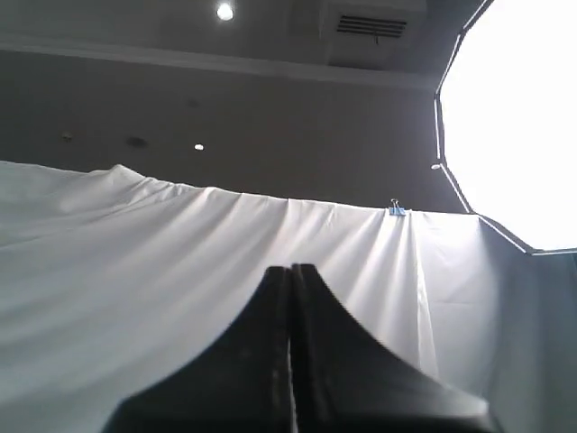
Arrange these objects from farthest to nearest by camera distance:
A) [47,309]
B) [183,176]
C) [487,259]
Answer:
[183,176] > [487,259] > [47,309]

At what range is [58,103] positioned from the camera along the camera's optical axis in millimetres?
4356

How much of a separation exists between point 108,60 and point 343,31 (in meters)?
2.196

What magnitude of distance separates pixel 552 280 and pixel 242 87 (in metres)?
3.341

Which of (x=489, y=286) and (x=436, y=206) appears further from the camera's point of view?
(x=436, y=206)

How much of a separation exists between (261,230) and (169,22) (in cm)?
300.7

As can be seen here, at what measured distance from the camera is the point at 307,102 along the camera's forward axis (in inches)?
164.89

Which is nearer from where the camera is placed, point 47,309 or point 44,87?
point 47,309

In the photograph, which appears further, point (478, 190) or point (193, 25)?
point (193, 25)

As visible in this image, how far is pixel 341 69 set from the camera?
13.493 ft

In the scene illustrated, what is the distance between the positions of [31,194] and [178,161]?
3237 mm

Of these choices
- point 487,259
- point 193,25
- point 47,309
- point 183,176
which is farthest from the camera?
point 183,176

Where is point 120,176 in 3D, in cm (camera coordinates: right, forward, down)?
(-51.4, 137.5, -6.2)

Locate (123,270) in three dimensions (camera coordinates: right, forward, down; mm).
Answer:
(-436, 1188, 196)

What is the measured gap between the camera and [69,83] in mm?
4275

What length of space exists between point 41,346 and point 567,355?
4.541 feet

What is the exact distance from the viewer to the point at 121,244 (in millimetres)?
1226

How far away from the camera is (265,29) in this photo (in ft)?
12.053

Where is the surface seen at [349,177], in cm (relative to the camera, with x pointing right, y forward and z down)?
(62.1, 440.9, -19.1)

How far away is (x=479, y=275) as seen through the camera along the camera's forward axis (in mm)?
1337

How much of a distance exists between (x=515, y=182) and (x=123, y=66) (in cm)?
379.6

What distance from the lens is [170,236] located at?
4.128 feet

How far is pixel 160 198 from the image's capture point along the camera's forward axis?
53.28 inches
